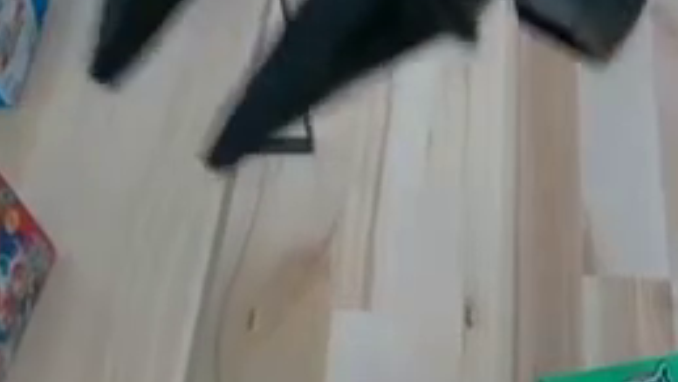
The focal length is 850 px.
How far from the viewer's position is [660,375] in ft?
1.00

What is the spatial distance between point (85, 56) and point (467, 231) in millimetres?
232

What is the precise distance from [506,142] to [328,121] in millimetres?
110

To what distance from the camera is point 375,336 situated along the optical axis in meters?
0.46

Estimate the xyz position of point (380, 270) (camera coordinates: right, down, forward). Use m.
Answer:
(0.023, 0.046, 0.483)

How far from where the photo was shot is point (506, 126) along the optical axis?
53.3cm

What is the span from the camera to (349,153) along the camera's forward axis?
53.3cm

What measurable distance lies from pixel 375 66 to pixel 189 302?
0.12m

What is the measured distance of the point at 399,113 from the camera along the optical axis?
1.797 ft

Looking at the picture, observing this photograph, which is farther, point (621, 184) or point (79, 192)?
point (621, 184)

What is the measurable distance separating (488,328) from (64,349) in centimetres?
23.7

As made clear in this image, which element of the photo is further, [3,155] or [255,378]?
[255,378]

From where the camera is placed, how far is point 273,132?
233 mm

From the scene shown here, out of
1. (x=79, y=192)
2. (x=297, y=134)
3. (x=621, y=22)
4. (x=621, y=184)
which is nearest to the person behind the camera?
(x=621, y=22)

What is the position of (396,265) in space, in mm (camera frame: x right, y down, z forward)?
(31, 43, 484)

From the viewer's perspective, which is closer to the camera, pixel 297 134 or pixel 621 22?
pixel 621 22

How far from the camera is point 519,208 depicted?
49.9 cm

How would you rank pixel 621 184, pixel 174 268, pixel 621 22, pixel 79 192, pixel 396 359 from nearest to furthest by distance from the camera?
1. pixel 621 22
2. pixel 174 268
3. pixel 79 192
4. pixel 396 359
5. pixel 621 184

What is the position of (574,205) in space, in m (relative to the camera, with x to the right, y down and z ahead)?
(0.131, 0.010, 0.496)

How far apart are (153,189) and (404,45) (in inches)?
5.64

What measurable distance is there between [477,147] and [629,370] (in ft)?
0.77

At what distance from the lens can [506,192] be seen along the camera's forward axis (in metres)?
0.51

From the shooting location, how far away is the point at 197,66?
38.0cm
